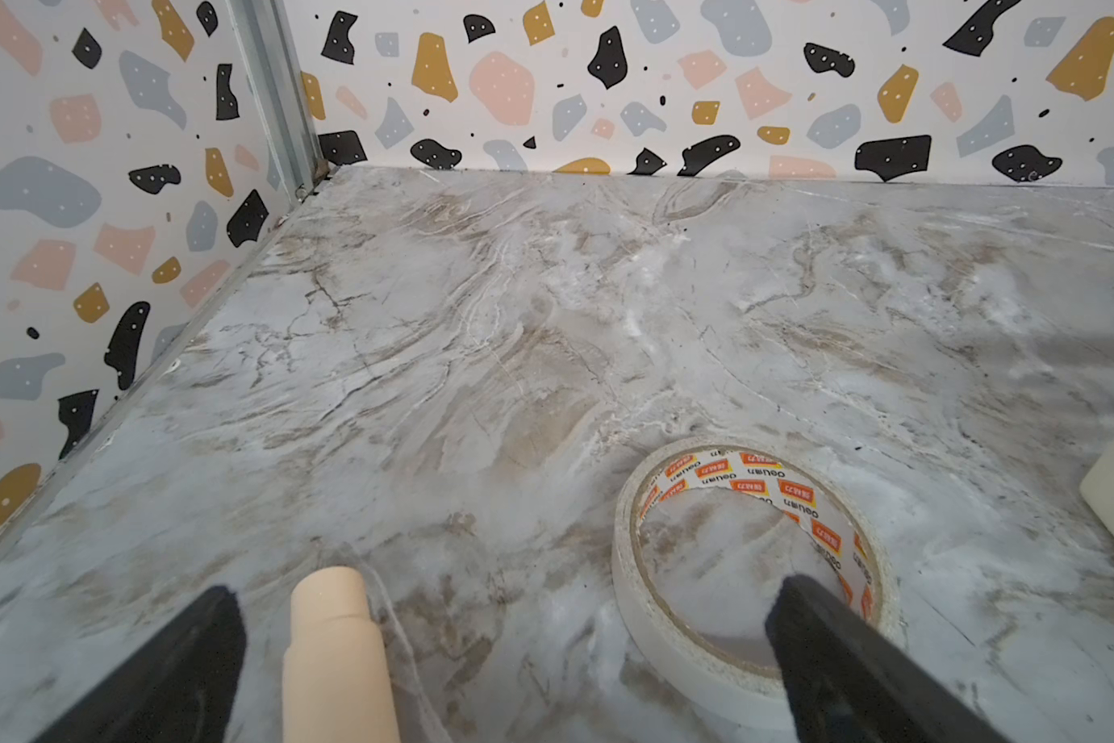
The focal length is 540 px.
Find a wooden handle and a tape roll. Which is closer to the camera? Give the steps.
Wooden handle: pixel (333, 663), depth ≈ 16.8 cm
Tape roll: pixel (747, 554), depth ≈ 21.3 cm
Comparison: 16.8 < 21.3
Closer to the camera: wooden handle
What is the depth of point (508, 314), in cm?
33.2
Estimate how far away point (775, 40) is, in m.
0.425
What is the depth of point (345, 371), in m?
0.302
